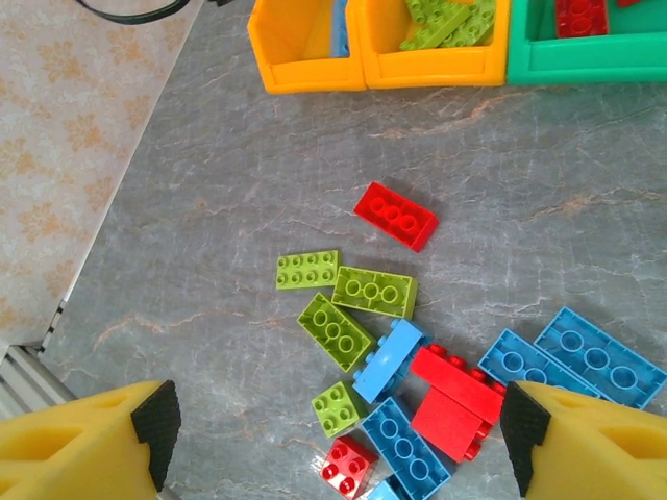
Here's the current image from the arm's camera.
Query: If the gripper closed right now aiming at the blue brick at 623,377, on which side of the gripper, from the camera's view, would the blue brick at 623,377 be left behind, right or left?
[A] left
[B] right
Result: [B] right
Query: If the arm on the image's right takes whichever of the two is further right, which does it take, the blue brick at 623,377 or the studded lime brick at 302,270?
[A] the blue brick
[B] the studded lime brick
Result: [A] the blue brick
